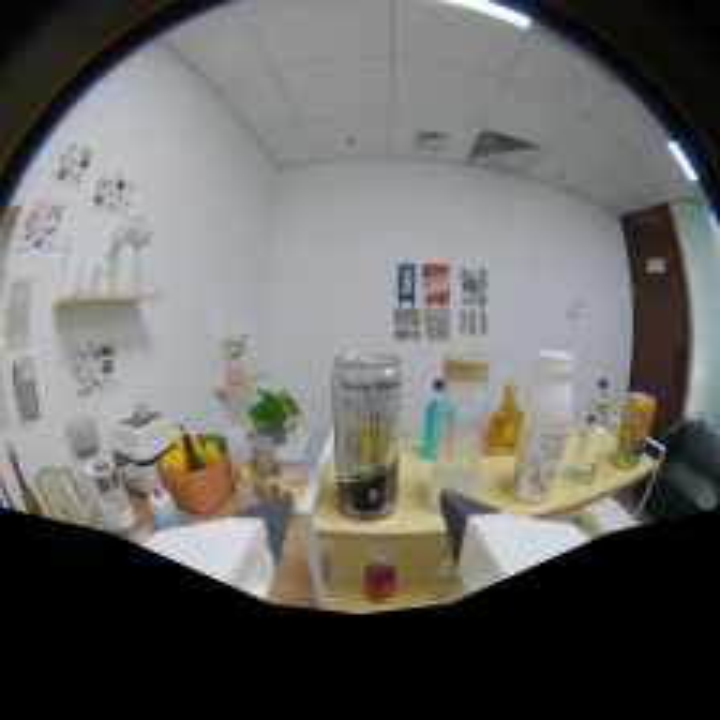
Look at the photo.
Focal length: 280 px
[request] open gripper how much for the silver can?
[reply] Approx. 4.7 cm.
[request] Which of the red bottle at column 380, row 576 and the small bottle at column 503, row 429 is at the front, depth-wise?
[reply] The red bottle.
